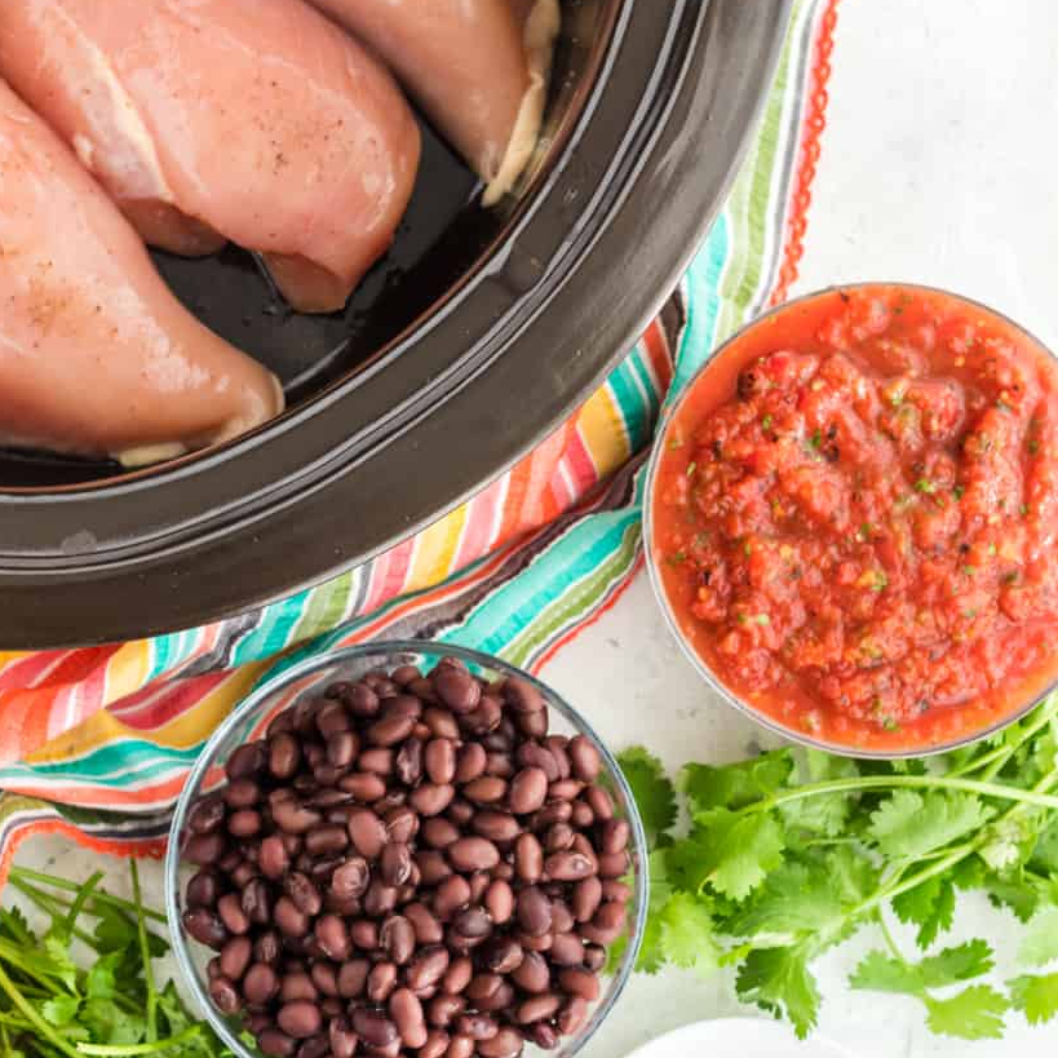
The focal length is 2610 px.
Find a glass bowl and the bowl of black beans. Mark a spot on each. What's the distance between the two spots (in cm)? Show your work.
Glass bowl: at (251, 730), depth: about 74.2 cm
Bowl of black beans: at (406, 884), depth: about 70.1 cm
Offset across the image: about 5.8 cm
Depth offset = 74.2 - 70.1 = 4.1 cm
Distance = sqrt(offset across the image^2 + depth offset^2) = sqrt(5.8^2 + 4.1^2) = 7.1 cm
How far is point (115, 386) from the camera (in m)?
0.675
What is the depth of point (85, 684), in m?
0.708
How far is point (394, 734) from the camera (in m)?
0.705
